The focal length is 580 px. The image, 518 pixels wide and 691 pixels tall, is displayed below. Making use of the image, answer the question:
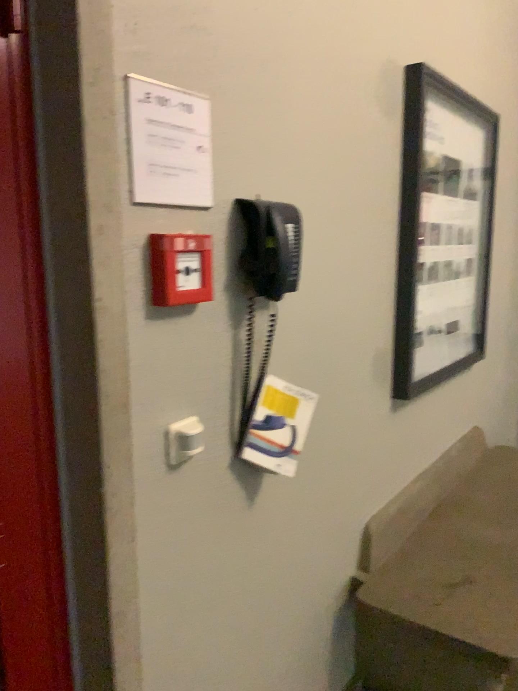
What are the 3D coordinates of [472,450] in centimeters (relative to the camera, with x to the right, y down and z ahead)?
(101, 53, 273)

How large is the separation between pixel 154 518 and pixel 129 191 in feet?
2.02

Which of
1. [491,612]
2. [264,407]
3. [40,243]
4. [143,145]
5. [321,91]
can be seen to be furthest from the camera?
[491,612]

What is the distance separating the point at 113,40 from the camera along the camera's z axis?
0.94 meters

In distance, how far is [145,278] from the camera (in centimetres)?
106

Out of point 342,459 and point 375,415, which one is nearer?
point 342,459

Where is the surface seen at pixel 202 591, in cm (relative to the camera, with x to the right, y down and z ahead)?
(-12, 55, 126)

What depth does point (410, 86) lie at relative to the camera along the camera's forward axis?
6.08 feet

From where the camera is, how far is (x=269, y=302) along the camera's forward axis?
1.32m

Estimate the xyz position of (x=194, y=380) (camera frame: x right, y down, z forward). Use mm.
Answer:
(-130, 87, 1183)

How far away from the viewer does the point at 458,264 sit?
7.73 feet

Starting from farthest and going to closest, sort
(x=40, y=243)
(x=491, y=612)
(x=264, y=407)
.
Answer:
(x=491, y=612)
(x=264, y=407)
(x=40, y=243)

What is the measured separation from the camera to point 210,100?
114 centimetres

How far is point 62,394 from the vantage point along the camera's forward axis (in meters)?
0.98

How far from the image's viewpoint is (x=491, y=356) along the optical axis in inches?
120

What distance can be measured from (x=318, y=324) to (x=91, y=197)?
787mm

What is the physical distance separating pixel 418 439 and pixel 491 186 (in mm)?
1286

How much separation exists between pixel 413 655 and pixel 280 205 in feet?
4.98

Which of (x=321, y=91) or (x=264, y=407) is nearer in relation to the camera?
(x=264, y=407)

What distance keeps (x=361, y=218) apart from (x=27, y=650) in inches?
52.7

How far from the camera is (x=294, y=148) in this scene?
1387 millimetres

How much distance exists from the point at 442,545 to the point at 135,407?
147 cm
